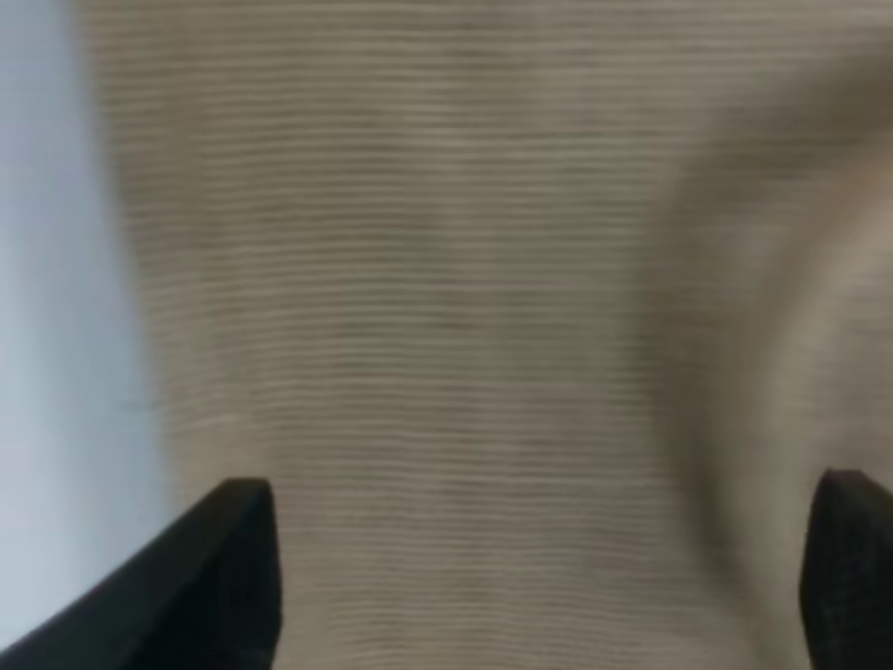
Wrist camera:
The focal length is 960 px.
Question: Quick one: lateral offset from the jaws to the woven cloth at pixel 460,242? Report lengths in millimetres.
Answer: Left by 12 millimetres

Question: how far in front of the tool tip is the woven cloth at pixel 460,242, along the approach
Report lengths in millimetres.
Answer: 52 millimetres

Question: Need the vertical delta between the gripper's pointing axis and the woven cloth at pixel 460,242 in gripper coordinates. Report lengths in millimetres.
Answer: Up by 23 millimetres

